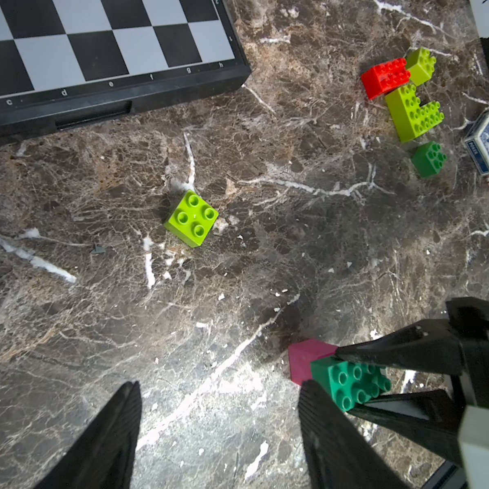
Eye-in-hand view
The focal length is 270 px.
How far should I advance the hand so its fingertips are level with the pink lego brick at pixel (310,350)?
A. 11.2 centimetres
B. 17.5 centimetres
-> A
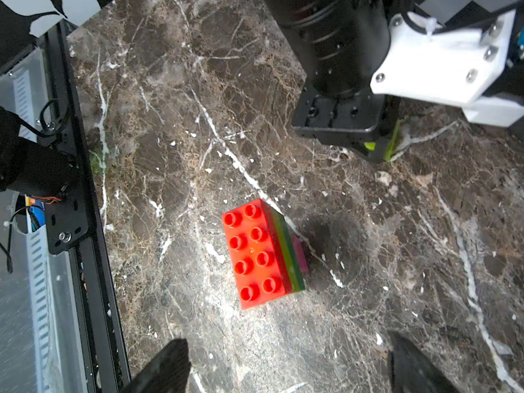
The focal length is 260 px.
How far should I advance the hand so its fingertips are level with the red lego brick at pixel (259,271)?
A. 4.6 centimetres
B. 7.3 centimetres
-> B
